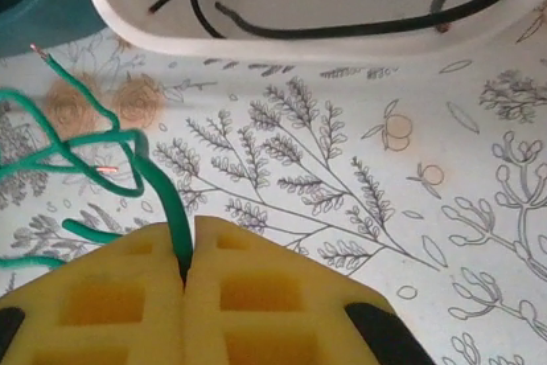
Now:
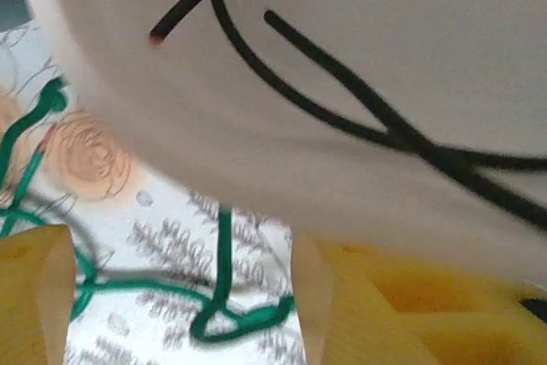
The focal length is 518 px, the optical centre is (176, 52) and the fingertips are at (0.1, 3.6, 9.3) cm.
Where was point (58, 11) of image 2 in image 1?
out of view
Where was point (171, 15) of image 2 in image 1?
out of view
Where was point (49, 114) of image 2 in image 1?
[113, 85]
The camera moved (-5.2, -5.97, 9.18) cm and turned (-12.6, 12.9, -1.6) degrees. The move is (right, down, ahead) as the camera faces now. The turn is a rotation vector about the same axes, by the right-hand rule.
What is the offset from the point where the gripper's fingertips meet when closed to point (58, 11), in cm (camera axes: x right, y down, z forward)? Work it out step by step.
Same point in image 1: out of view, so can't triangulate
Depth by eye ≈ 8.1 cm
Right of the camera = (x − centre x) × depth ÷ focal length = (58 − 176) × 8.1 ÷ 518 = -1.8 cm
Down from the camera = (y − centre y) × depth ÷ focal length = (11 − 52) × 8.1 ÷ 518 = -0.6 cm
From the fingertips = (right, down, depth) − fingertips = (-1.8, -0.6, 8.1) − (0.1, 3.6, 9.3) = (-1.9, -4.2, -1.2) cm
Is that point where the fingertips would close? no
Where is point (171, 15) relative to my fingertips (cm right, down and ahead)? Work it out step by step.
Same point in image 1: out of view, so can't triangulate
Depth by eye ≈ 10.4 cm
Right of the camera = (x − centre x) × depth ÷ focal length = (171 − 176) × 10.4 ÷ 518 = -0.1 cm
Down from the camera = (y − centre y) × depth ÷ focal length = (15 − 52) × 10.4 ÷ 518 = -0.7 cm
From the fingertips = (right, down, depth) − fingertips = (-0.1, -0.7, 10.4) − (0.1, 3.6, 9.3) = (-0.2, -4.3, 1.1) cm
Is that point where the fingertips would close? no
